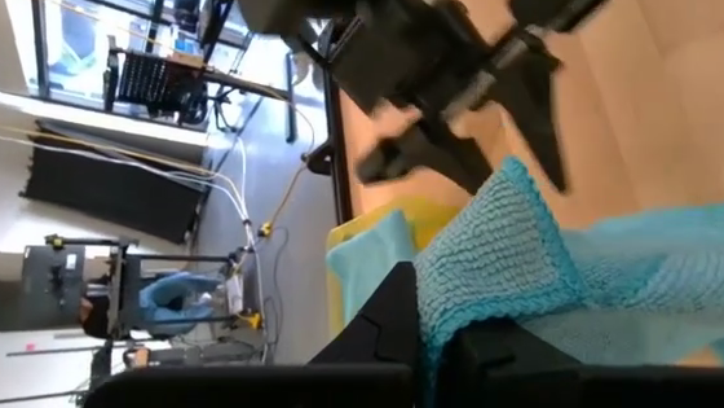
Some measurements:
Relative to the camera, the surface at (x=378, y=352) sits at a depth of 6 cm.
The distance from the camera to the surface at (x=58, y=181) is 435 cm.
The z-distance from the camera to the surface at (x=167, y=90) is 241 cm.
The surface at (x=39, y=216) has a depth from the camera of 434 cm.
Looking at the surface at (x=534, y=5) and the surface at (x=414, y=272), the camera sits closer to the surface at (x=414, y=272).
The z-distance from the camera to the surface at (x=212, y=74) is 287 cm.
